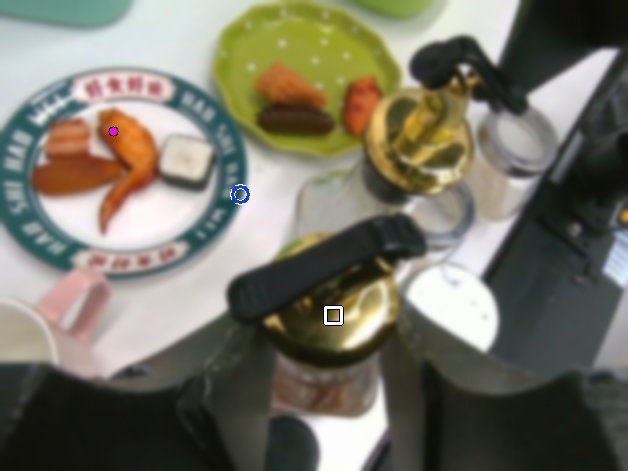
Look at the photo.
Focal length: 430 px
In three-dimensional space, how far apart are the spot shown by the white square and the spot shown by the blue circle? About 0.282 metres apart.
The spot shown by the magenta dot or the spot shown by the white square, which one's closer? The spot shown by the white square, I think.
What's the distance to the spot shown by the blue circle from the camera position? 0.371 metres, roughly.
